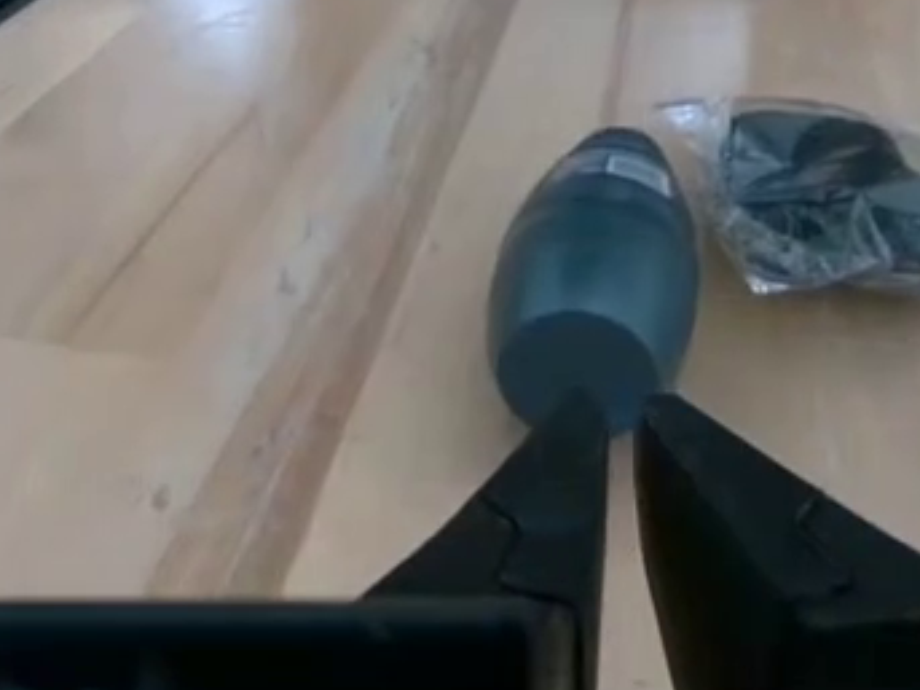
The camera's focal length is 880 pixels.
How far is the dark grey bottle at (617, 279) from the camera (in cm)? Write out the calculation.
Actual span ~ 4.0 cm
Edge pixels: (497, 268), (695, 287)
Span in pixels = sqrt((695 - 497)**2 + (287 - 268)**2) = 199 px
Distance from the camera = focal length * actual span / span in pixels = 880 * 4.0 / 199 = 17.7 cm
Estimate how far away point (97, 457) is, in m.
0.180
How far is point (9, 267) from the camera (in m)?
0.222
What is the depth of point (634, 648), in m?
0.156
